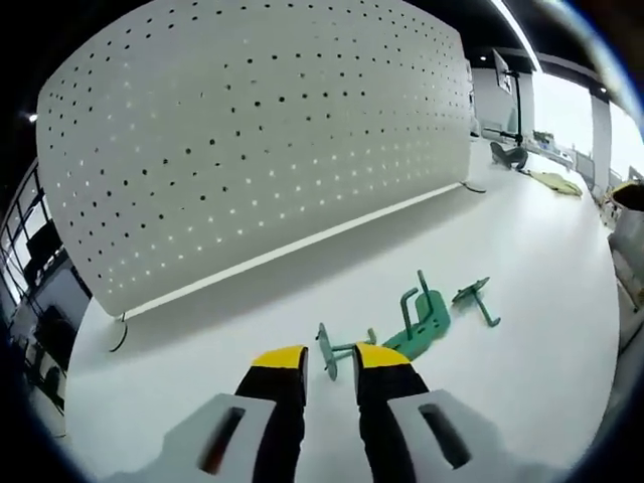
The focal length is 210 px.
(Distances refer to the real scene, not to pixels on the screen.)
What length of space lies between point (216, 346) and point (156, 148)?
0.643 feet

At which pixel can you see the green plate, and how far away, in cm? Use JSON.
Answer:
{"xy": [423, 327], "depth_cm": 14.6}

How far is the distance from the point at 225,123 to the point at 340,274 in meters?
0.193

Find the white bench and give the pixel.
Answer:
(523, 302)

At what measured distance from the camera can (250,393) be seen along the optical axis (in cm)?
6.1

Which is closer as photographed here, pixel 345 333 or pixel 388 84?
pixel 345 333

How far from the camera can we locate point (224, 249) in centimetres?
22.4

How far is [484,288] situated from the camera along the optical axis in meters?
0.167

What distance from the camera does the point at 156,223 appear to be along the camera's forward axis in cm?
17.0

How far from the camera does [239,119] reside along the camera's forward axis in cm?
16.7

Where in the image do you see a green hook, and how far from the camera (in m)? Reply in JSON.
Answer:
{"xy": [333, 349], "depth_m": 0.145}

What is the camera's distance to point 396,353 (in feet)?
0.284

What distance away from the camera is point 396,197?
314mm

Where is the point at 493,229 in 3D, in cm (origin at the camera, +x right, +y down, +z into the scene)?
(24.4, -2.4, 24.3)

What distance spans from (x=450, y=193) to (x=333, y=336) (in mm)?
354

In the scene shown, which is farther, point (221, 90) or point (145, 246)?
point (145, 246)

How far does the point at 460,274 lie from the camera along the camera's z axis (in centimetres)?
19.0

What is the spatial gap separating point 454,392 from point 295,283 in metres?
0.179

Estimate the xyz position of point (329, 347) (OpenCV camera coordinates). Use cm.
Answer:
(0.2, 7.3, 14.1)

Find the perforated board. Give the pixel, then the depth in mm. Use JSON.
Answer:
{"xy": [262, 131], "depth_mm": 184}
